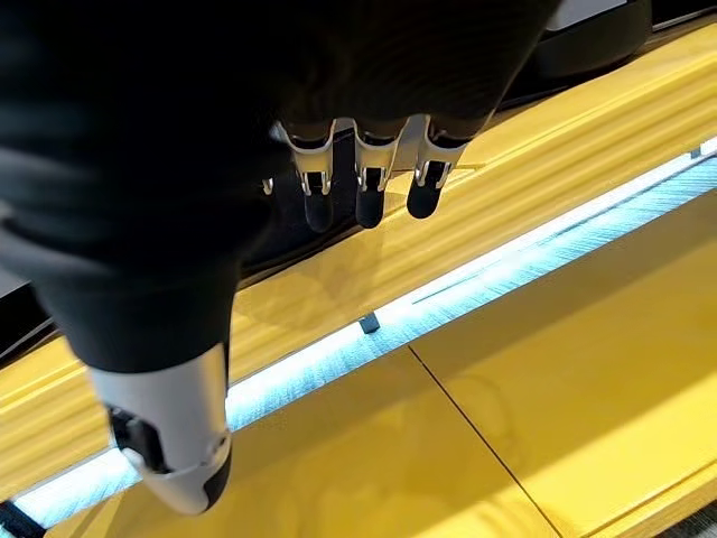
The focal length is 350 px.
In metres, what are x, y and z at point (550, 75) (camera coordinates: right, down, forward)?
(0.162, -0.164, 0.275)

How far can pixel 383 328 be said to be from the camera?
863 millimetres

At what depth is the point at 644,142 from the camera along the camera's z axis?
0.21 meters

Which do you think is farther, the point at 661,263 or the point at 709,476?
the point at 661,263

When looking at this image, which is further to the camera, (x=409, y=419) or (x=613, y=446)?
(x=409, y=419)

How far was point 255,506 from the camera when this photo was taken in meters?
0.51

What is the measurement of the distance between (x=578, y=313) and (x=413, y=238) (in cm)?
44.0

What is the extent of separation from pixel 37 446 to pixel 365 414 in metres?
0.43

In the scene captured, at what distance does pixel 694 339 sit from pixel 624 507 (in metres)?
0.22

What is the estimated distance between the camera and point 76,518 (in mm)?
662

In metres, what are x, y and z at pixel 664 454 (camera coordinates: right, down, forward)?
(0.304, 0.158, 0.330)

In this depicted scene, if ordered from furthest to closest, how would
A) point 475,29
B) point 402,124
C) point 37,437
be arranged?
point 37,437 > point 402,124 > point 475,29

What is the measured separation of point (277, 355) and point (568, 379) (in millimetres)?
396

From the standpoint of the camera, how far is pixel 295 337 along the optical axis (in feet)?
0.69

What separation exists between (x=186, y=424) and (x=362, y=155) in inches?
4.77

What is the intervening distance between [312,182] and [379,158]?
0.03 meters

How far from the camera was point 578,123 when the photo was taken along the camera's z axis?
0.20 meters

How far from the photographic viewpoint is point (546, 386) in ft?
1.46

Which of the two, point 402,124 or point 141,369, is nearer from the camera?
point 141,369

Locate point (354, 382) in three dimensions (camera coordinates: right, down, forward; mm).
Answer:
(23, 170, 624)

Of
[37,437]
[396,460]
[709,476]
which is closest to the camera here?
[37,437]

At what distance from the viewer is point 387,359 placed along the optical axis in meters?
0.64

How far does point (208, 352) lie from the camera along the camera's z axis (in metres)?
0.07
